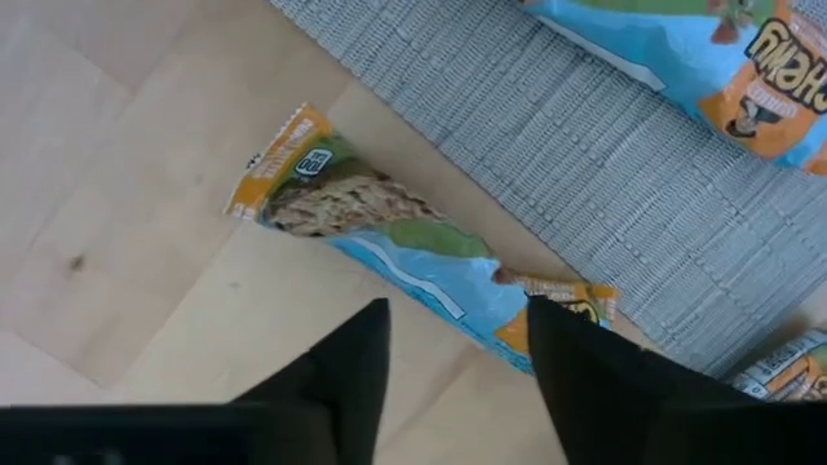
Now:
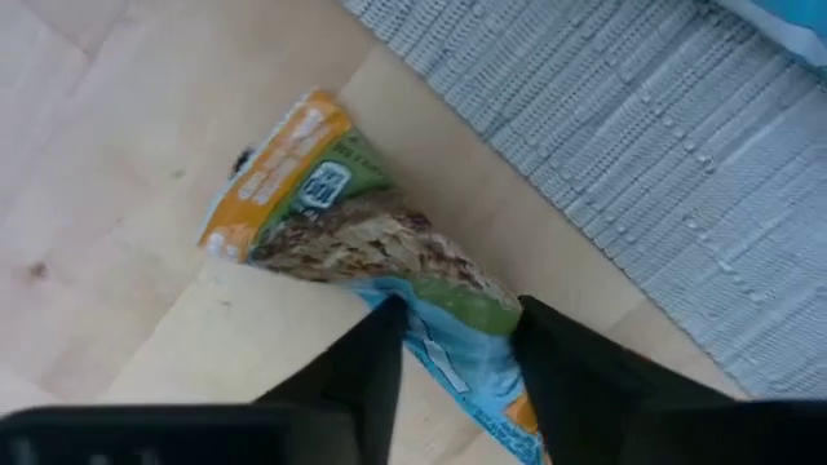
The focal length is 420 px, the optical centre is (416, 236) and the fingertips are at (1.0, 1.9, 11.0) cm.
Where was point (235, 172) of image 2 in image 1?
[249, 167]
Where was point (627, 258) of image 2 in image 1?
[548, 234]
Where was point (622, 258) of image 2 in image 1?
[544, 234]
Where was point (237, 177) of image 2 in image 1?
[251, 167]
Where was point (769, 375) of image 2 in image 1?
[663, 322]
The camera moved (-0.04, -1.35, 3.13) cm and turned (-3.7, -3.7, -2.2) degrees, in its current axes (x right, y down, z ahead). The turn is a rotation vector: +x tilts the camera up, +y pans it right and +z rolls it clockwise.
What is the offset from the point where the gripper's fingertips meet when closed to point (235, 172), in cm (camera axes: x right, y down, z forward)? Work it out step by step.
In image 1: (249, 167)
Lens distortion: small
Without the rotation = (249, 167) rotated by (3.7, 3.7, 2.2) degrees = (281, 135)
Shift in x = 281 - 235 = 46 px
Pixels from centre = 281 - 416 = -135 px
Depth = (focal length * move right - pixels from centre * move ahead) / shift = (420 * (-0.04) - (-135) * 3.13) / 46 = (-16.8 - (-422.55)) / 46 = 405.75 / 46 = 8.8 cm
Right of the camera = (x - centre x) * depth / focal length = (235 - 416) * 8.8 / 420 = -3.8 cm
Down from the camera = (y - centre y) * depth / focal length = (172 - 236) * 8.8 / 420 = -1.3 cm
Offset = (right, down, depth) - fingertips = (-3.8, -1.3, 8.8) - (1.0, 1.9, 11.0) = (-4.8, -3.2, -2.2) cm
Would closing now pinch that exact spot? no
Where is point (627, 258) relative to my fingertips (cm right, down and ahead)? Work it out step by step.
In image 1: (548, 234)
Lens distortion: small
Without the rotation = (548, 234) rotated by (3.7, 3.7, 2.2) degrees = (579, 212)
Shift in x = 579 - 627 = -48 px
Pixels from centre = 579 - 416 = 163 px
Depth = (focal length * move right - pixels from centre * move ahead) / shift = (420 * (-0.04) - 163 * 3.13) / (-48) = (-16.8 - 510.19) / (-48) = -526.99 / (-48) = 11.0 cm
Right of the camera = (x - centre x) * depth / focal length = (627 - 416) * 11.0 / 420 = 5.5 cm
Down from the camera = (y - centre y) * depth / focal length = (258 - 236) * 11.0 / 420 = 0.6 cm
Offset = (right, down, depth) - fingertips = (5.5, 0.6, 11.0) - (1.0, 1.9, 11.0) = (4.5, -1.3, 0.0) cm
Would closing now pinch that exact spot? maybe
